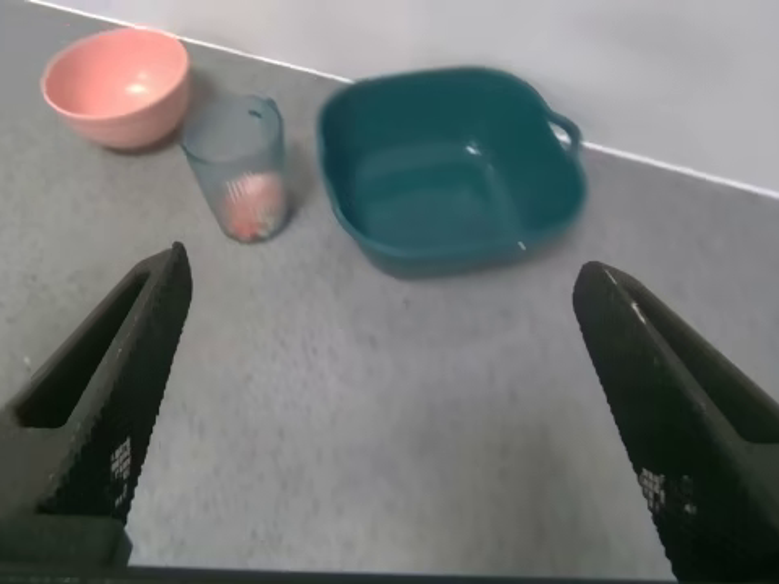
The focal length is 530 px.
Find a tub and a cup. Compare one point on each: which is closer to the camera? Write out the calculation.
Tub: at (448, 171), depth ≈ 53.8 cm
Cup: at (234, 163), depth ≈ 41.2 cm
Depths: 41.2 < 53.8
Closer: cup
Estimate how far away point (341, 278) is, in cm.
48.0
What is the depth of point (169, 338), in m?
0.11
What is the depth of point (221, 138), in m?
0.45
